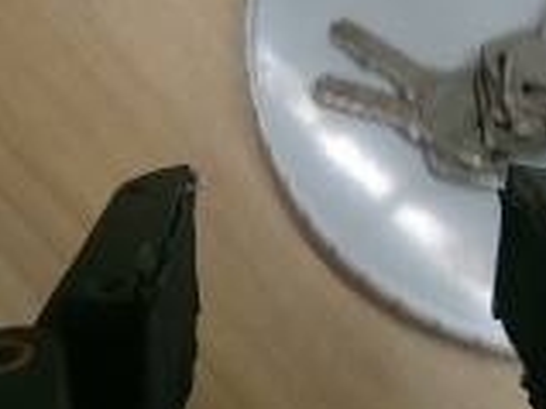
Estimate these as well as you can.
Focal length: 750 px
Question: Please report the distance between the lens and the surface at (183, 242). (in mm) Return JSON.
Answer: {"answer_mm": 90}

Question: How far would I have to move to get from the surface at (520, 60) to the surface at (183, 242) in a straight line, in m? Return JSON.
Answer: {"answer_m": 0.128}

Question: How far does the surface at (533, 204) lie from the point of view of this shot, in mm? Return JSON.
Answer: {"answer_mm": 91}

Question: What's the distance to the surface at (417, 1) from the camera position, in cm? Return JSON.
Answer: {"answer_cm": 19.4}

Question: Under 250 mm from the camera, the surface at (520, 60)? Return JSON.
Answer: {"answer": true}

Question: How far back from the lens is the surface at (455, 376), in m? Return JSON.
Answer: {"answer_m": 0.187}

